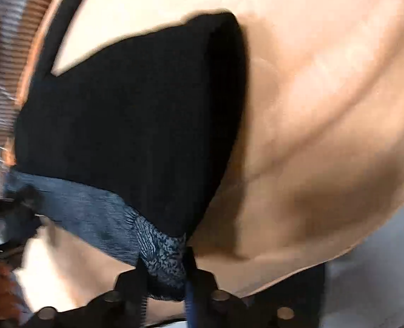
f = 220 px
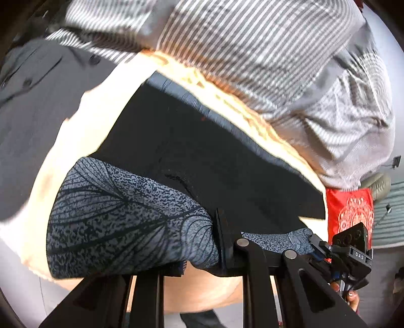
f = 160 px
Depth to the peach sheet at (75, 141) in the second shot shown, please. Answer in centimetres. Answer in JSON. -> {"result_cm": 15.7}
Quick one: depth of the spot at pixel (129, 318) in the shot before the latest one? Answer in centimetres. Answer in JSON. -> {"result_cm": 6.0}
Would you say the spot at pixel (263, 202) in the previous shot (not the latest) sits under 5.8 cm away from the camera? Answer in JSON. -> {"result": false}
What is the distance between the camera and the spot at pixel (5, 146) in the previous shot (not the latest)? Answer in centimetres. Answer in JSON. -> {"result_cm": 39.7}
